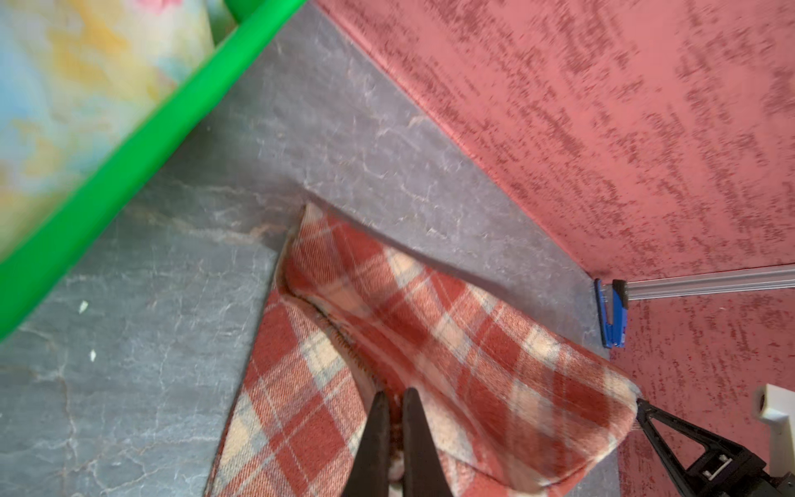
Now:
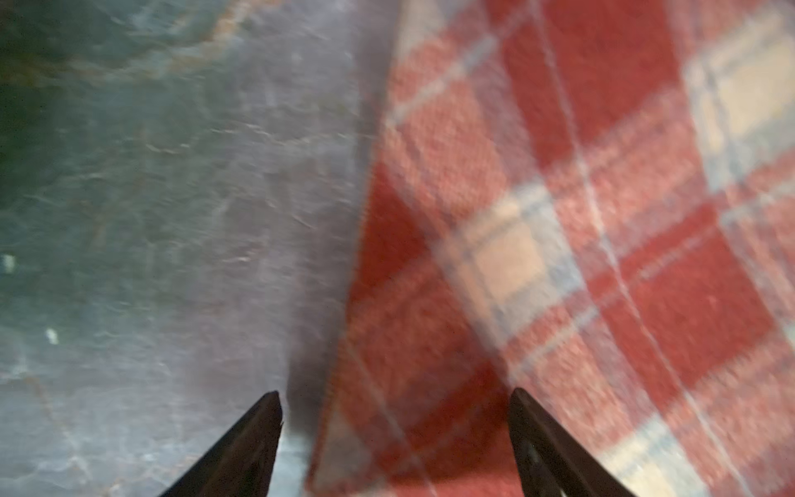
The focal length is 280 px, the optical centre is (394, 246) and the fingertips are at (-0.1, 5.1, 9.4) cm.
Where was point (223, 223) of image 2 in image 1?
[224, 314]
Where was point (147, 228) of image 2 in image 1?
[182, 307]
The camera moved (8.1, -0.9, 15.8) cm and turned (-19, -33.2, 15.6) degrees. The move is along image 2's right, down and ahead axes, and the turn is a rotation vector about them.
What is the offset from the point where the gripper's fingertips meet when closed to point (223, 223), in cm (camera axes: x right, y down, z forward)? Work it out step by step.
In image 1: (224, 314)
Lens distortion: small
With the camera's turn undone = (224, 314) rotated by (19, 33.2, -15.6) degrees = (413, 231)
Shift in x = 413 - 223 = 190 px
Pixels from centre = 413 - 394 = 19 px
Depth = (focal length * move right - pixels from centre * move ahead) / shift = (280 * 8.1 - 19 * 15.8) / 190 = (2268 - 300.2) / 190 = 1967.8 / 190 = 10.4 cm
Right of the camera = (x - centre x) * depth / focal length = (223 - 394) * 10.4 / 280 = -6.4 cm
Down from the camera = (y - centre y) * depth / focal length = (223 - 246) * 10.4 / 280 = -0.9 cm
Offset = (right, down, depth) - fingertips = (-6.4, -0.9, 10.4) - (-0.1, 5.1, 9.4) = (-6.3, -6.0, 1.0) cm
Between the fingers? no
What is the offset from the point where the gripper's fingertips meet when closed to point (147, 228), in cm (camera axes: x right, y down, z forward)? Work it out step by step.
In image 1: (182, 307)
Lens distortion: small
With the camera's turn undone = (182, 307) rotated by (19, 33.2, -15.6) degrees = (384, 232)
Shift in x = 384 - 147 = 237 px
Pixels from centre = 384 - 394 = -10 px
Depth = (focal length * move right - pixels from centre * move ahead) / shift = (280 * 8.1 - (-10) * 15.8) / 237 = (2268 - (-158)) / 237 = 2426 / 237 = 10.2 cm
Right of the camera = (x - centre x) * depth / focal length = (147 - 394) * 10.2 / 280 = -9.0 cm
Down from the camera = (y - centre y) * depth / focal length = (228 - 246) * 10.2 / 280 = -0.7 cm
Offset = (right, down, depth) - fingertips = (-9.0, -0.7, 10.2) - (-0.1, 5.1, 9.4) = (-8.9, -5.8, 0.8) cm
Between the fingers? no
